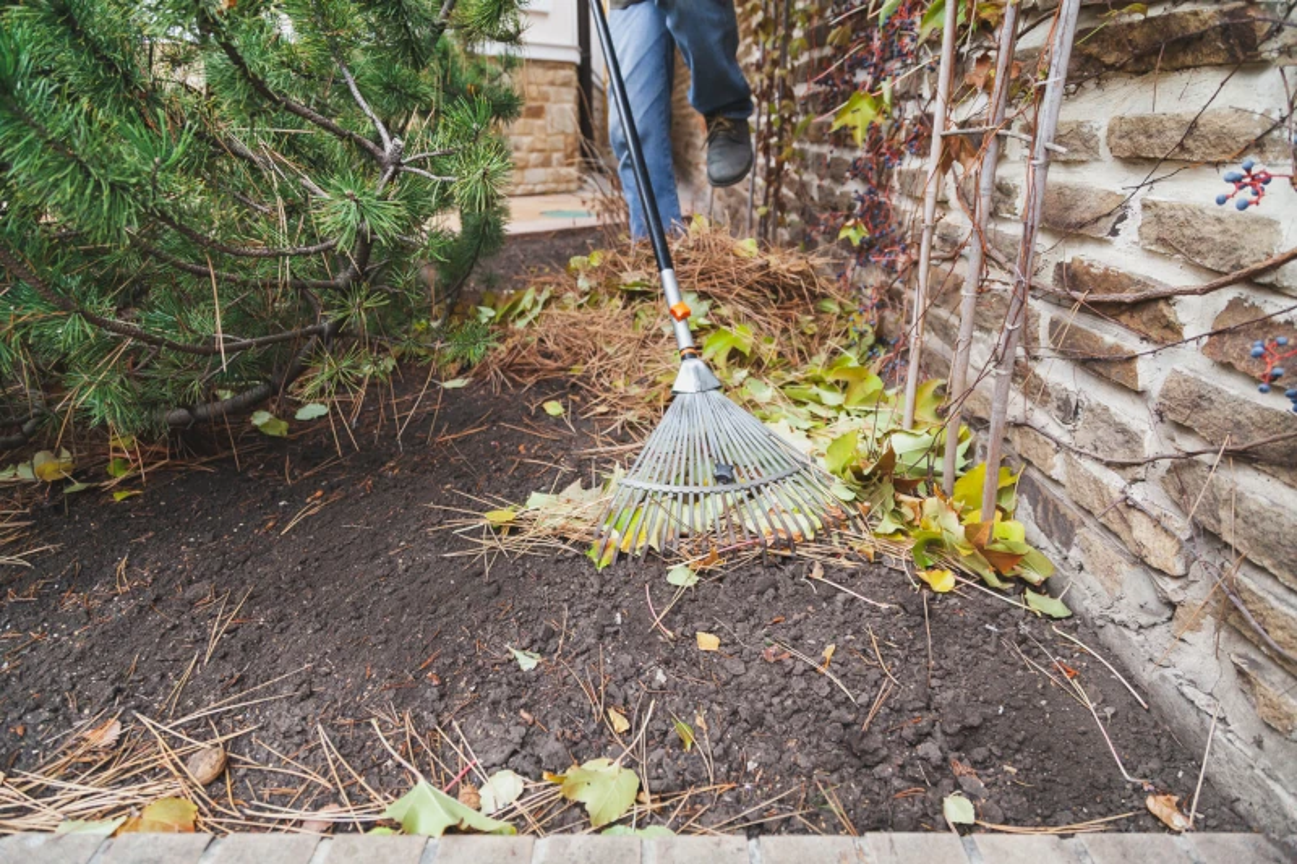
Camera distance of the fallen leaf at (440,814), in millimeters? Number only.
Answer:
1026
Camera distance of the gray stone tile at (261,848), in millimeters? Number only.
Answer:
988
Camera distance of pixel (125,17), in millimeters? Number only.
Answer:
1189
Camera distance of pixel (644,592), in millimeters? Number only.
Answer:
1380
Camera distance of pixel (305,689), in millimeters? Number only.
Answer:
1217
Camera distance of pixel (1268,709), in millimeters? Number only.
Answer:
1020
